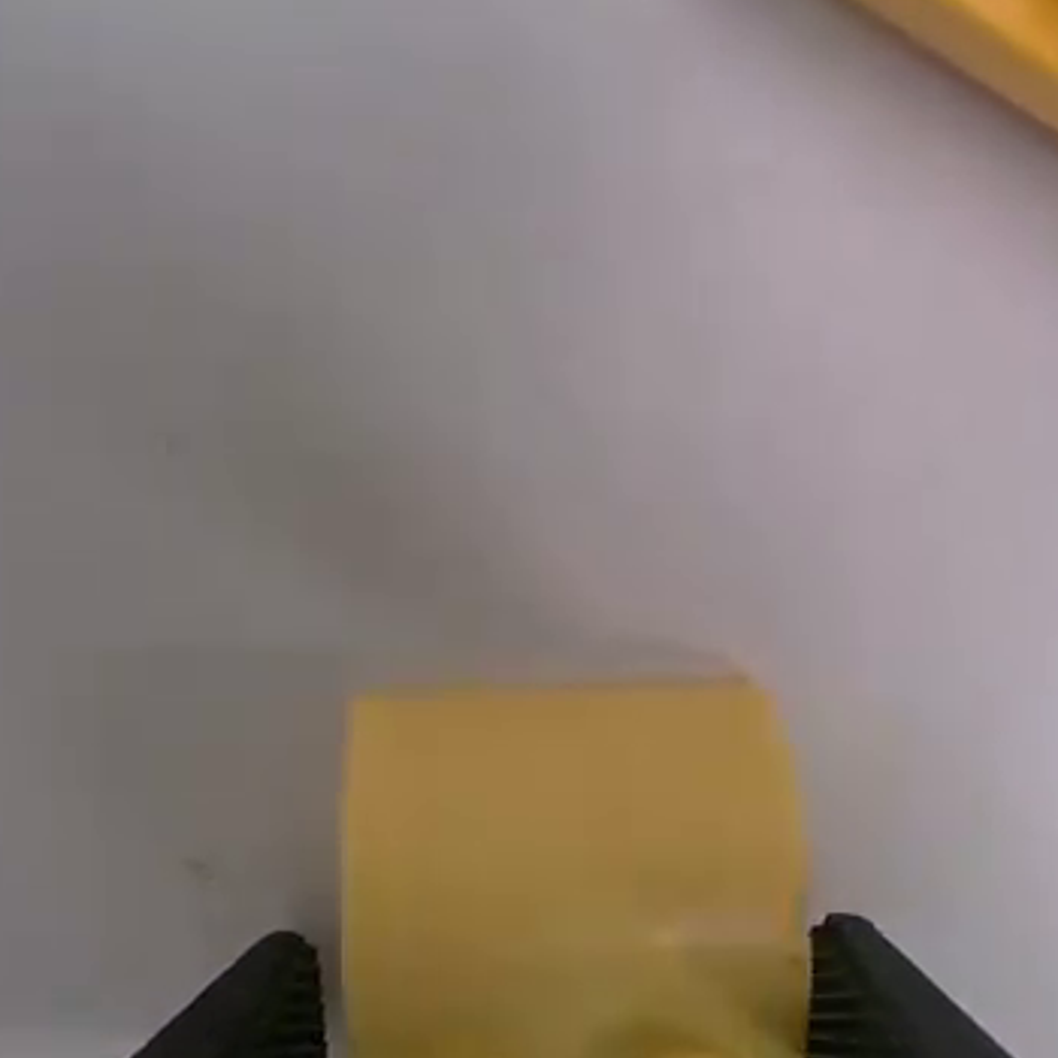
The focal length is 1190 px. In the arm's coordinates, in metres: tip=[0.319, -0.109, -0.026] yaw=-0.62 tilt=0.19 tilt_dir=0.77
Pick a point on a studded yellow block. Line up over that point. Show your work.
Studded yellow block: pixel (578, 956)
Going straight down, the gripper lands at: (567, 989)
Offset right in the image ≈ 0.001 m
Offset up in the image ≈ 0.013 m
Image right, in the arm's axes = (cos(yaw), sin(yaw)) = (cos(-0.62), sin(-0.62)) = (0.814, -0.581)
Image up, in the arm's axes = (-sin(yaw), cos(yaw)) = (0.581, 0.814)
Move = offset right × image right + offset up × image up = 0.001 × (0.814, -0.581) + 0.013 × (0.581, 0.814) = (0.008, 0.010) m
Goal = tip + move = (0.319, -0.109) + (0.008, 0.010) = (0.327, -0.099) m
Distance to move = √(0.008² + 0.010²) = 0.013 m
Lined up before the move (within 0.02 m)? 0.013 < 0.02, so yes
